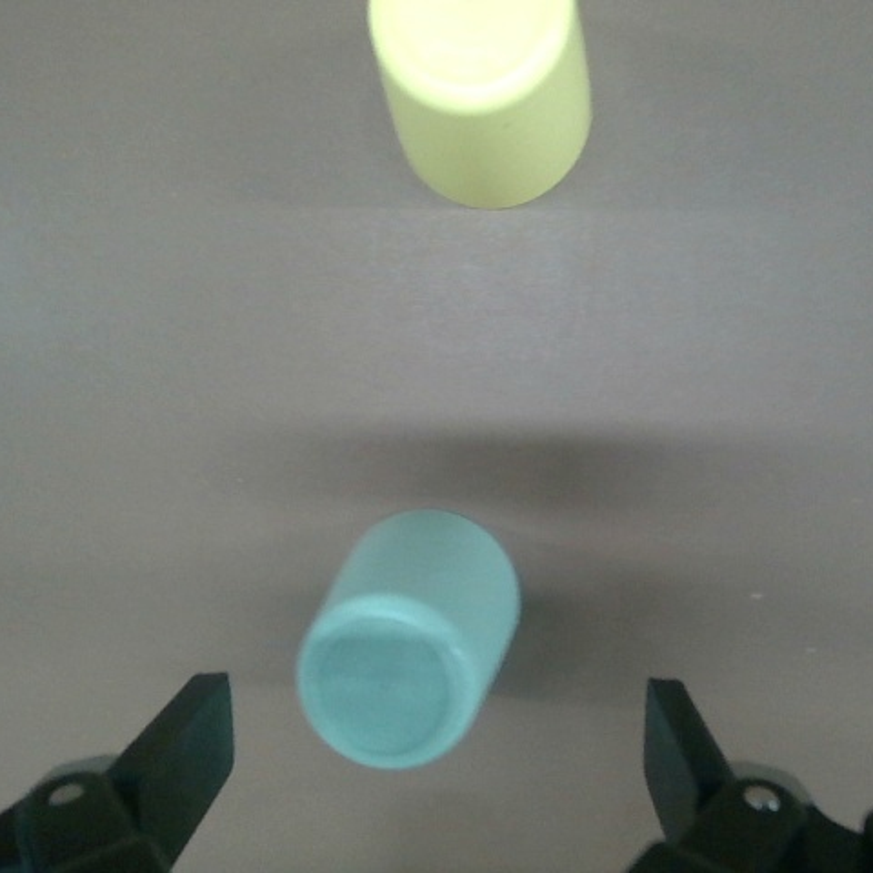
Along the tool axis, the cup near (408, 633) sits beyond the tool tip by 4.4 cm.
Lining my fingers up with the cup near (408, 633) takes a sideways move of 1.4 cm to the left.
